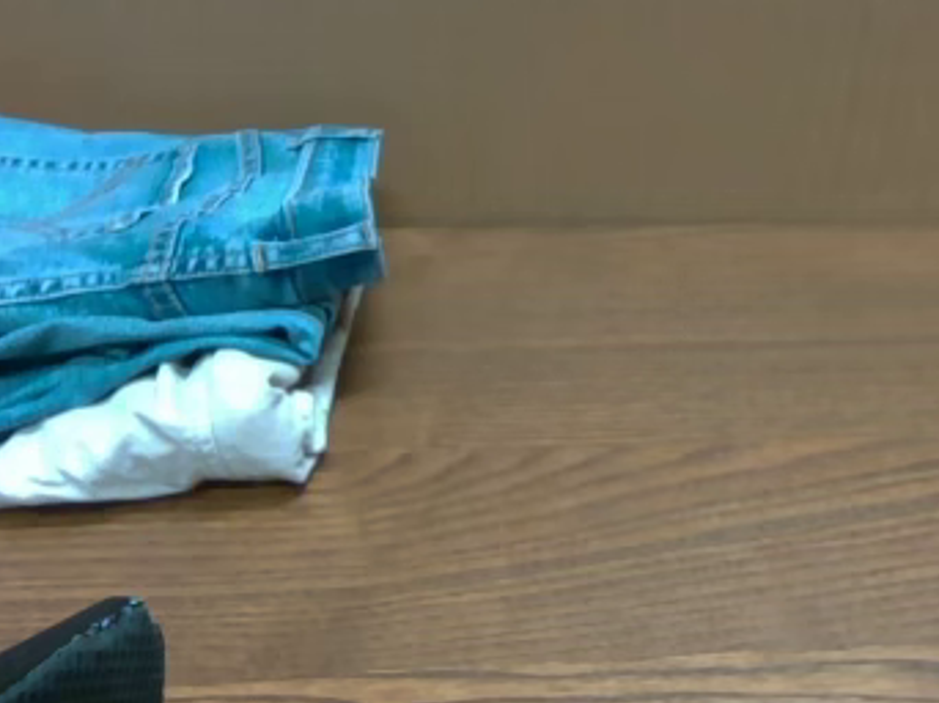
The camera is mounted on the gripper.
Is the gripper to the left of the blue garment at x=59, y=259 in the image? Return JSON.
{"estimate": false}
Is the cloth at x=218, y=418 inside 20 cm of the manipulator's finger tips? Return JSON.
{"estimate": false}
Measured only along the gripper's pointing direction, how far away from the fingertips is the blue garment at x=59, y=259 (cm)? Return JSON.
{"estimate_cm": 28.9}
